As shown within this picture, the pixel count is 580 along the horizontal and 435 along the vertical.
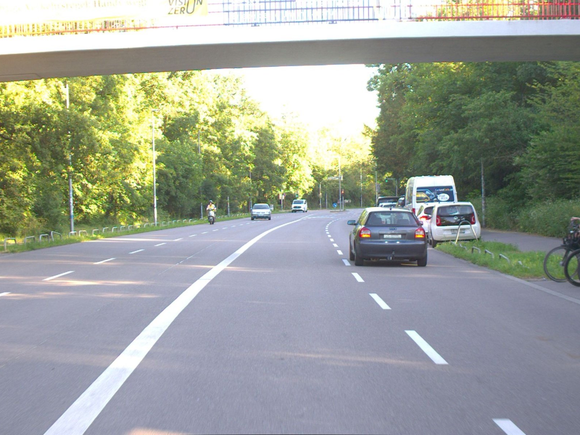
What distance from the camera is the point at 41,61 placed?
31926 mm

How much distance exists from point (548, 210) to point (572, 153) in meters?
4.69

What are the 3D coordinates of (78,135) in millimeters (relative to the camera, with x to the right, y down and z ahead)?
(-9279, -3576, 54297)

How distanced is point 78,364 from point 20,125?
4067cm

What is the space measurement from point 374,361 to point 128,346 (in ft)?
8.78

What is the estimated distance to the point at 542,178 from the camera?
157ft

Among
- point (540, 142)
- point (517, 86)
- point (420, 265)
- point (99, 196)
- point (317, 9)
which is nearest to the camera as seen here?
point (420, 265)

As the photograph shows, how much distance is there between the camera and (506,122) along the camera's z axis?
50.3 metres

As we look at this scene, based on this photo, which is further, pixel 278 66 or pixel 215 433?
pixel 278 66

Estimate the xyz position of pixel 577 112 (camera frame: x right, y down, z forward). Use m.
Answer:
(10.23, -3.71, 44.25)

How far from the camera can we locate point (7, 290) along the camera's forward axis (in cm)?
2034

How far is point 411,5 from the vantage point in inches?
1252

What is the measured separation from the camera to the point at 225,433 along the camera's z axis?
8.22m

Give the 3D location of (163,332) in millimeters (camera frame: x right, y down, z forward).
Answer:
(-1447, 1309, 14226)

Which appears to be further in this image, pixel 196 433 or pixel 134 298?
pixel 134 298

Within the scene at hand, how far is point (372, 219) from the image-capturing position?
1108 inches

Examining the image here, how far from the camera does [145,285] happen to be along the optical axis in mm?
21554

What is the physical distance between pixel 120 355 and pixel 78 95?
146 ft

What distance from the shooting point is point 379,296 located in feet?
66.0

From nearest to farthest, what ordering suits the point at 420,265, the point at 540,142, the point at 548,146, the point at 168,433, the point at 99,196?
the point at 168,433 < the point at 420,265 < the point at 548,146 < the point at 540,142 < the point at 99,196

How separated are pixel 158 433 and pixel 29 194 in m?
47.3

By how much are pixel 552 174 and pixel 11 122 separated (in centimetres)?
2241

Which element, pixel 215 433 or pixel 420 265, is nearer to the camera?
pixel 215 433
